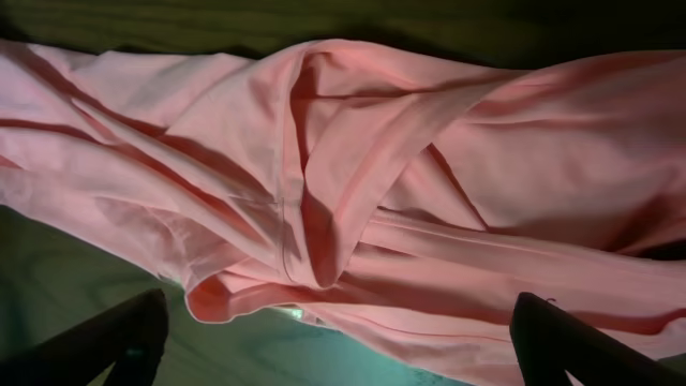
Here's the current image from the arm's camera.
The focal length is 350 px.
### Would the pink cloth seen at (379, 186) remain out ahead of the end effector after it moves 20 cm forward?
no

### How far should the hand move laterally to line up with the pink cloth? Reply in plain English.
2 cm to the right, approximately.

